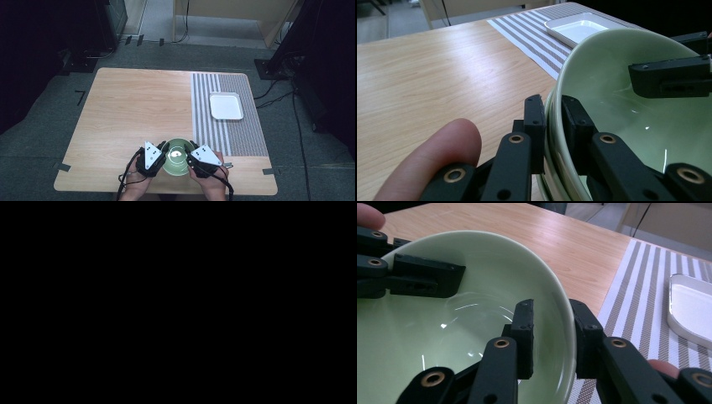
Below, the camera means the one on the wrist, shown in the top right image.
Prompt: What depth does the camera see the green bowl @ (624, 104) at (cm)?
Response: 14.3 cm

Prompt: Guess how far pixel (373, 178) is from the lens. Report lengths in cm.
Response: 18.0 cm

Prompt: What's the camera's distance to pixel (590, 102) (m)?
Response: 0.146 m

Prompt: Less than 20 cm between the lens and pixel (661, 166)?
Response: yes

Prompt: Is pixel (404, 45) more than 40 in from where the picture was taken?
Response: no

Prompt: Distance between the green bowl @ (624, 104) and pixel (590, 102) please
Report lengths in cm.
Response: 2.7 cm

